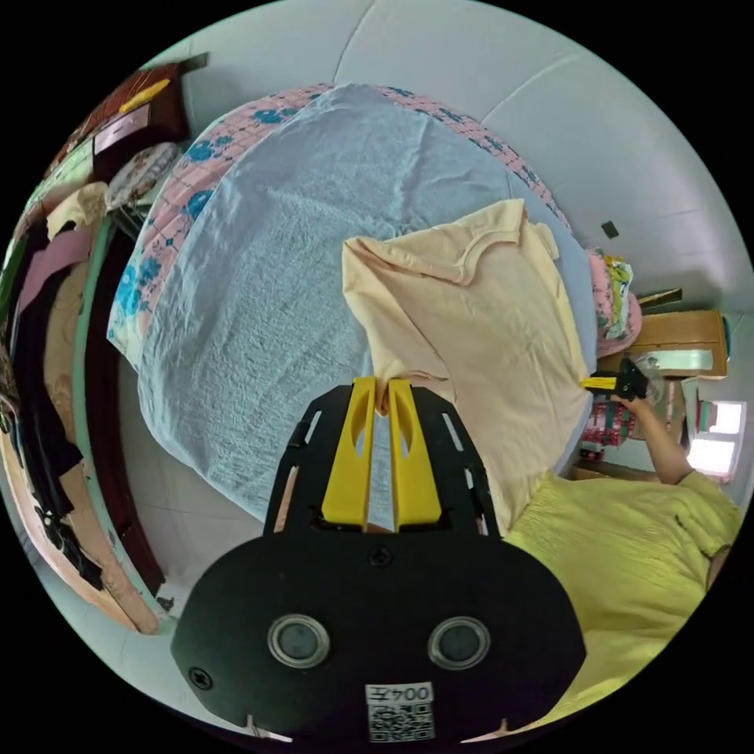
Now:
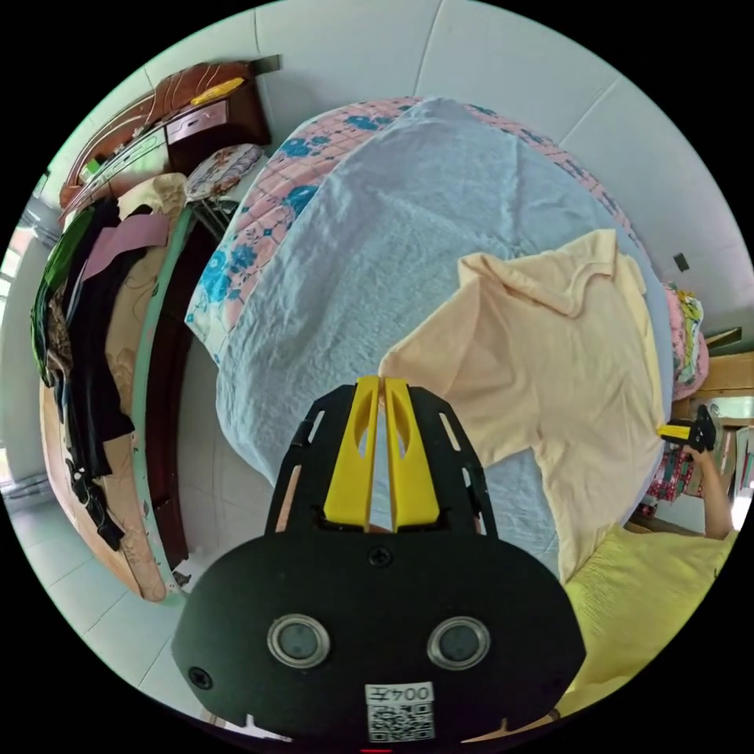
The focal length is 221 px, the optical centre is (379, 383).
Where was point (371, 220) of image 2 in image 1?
[259, 217]
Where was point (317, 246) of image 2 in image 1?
[209, 251]
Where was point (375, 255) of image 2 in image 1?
[261, 251]
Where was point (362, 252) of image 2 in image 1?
[250, 249]
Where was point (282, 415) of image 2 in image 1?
[194, 409]
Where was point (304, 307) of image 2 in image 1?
[200, 309]
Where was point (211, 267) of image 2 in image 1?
[124, 283]
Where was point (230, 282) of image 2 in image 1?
[140, 295]
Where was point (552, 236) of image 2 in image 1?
[450, 210]
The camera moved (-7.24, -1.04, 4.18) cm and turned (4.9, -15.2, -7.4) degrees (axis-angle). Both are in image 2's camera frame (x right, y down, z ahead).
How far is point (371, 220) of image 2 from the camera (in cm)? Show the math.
Match in image 1: (259, 217)
Lens distortion: too large to triangulate
Estimated depth ≈ 30.4 cm
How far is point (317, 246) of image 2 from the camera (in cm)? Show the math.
Match in image 1: (209, 251)
Lens distortion: too large to triangulate
Estimated depth ≈ 28.6 cm
